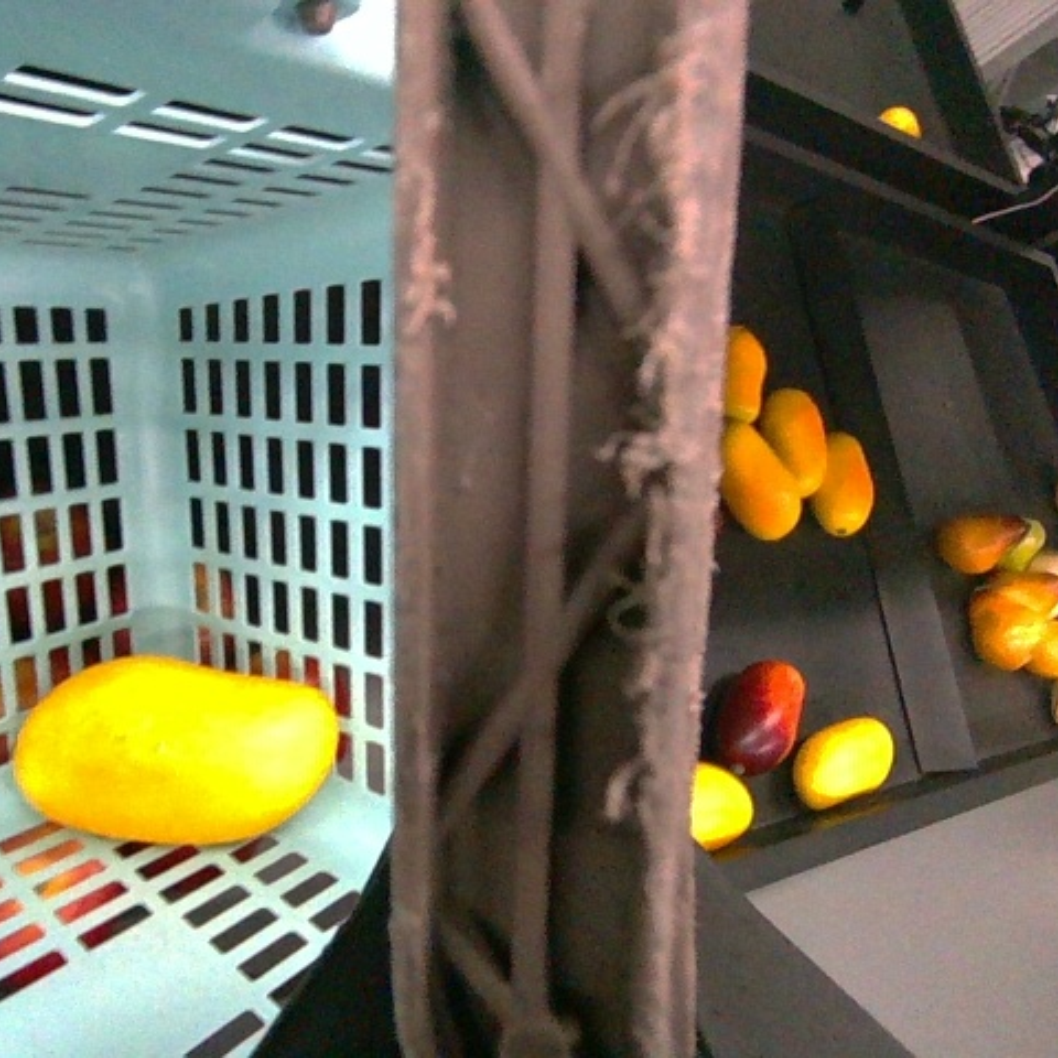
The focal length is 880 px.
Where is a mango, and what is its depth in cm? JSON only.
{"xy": [175, 752], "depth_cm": 29.1}
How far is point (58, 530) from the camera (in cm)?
32.6
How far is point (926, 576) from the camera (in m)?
0.878
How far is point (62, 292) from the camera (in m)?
0.316
